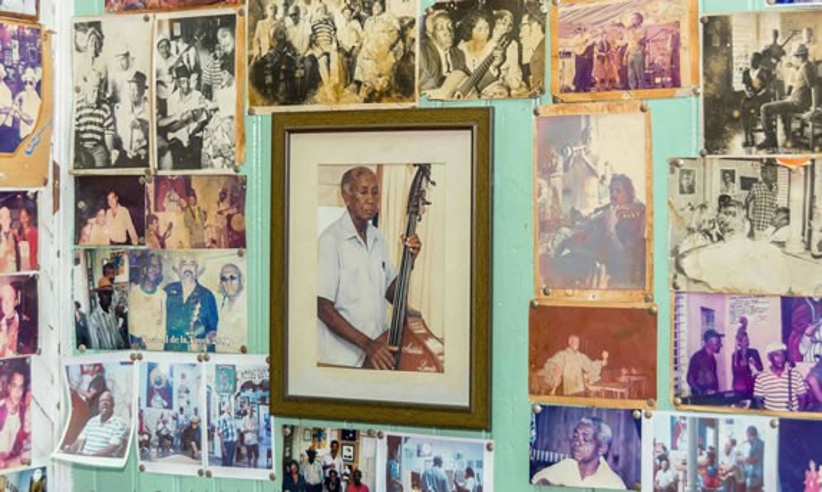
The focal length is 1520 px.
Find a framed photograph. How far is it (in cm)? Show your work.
Position in the image: (337, 271)
Edges: (380, 114), (383, 420)
Span in pixels = sqrt((383 - 380)^2 + (420 - 114)^2) = 306 px
Real span: about 31.5 cm
Depth = focal length * real span / span in pixels = 1520 * 31.5 / 306 = 156.5 cm
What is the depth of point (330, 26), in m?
1.584
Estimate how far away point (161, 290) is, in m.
1.642
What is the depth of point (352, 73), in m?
1.579
